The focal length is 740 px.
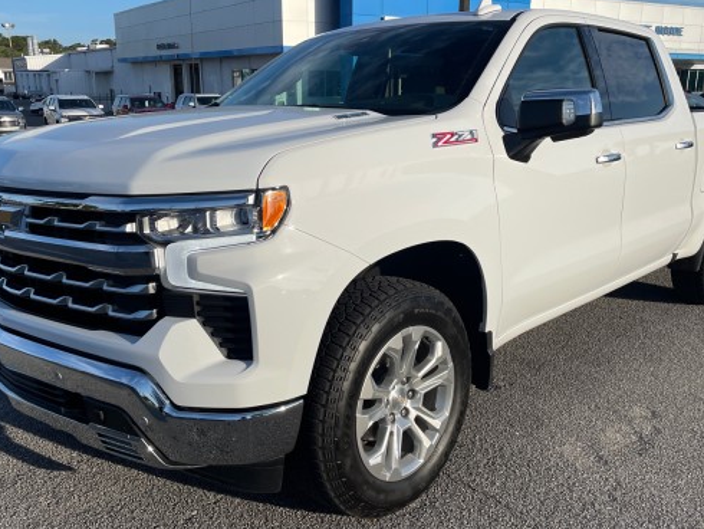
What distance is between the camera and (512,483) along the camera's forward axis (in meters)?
3.15

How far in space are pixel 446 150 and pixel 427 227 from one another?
339mm

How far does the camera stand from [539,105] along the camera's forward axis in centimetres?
300

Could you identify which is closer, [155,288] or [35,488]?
[155,288]

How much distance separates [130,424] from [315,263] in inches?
31.7

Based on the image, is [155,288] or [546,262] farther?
[546,262]

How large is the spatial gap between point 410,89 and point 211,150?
1.31 m

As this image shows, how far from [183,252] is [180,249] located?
1 centimetres

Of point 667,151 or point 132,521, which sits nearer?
point 132,521

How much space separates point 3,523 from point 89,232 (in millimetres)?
1312

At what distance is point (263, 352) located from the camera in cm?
233

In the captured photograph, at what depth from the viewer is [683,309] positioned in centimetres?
559

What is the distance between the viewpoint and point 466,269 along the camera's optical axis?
3.14m

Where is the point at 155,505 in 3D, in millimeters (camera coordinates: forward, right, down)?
(3035, -802, 985)

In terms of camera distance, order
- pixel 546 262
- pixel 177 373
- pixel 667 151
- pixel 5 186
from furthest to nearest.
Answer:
pixel 667 151 > pixel 546 262 > pixel 5 186 > pixel 177 373

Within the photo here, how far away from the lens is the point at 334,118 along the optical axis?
3.08 m

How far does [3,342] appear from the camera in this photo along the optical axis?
8.96ft

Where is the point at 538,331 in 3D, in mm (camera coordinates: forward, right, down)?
(5087, 1285, 461)

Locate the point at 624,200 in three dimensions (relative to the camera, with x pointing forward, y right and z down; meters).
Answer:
(3.99, 1.48, -0.35)

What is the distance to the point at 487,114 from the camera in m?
3.16

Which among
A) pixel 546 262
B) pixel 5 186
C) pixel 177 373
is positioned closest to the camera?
pixel 177 373

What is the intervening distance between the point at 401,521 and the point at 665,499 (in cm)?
110

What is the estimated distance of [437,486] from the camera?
315 centimetres
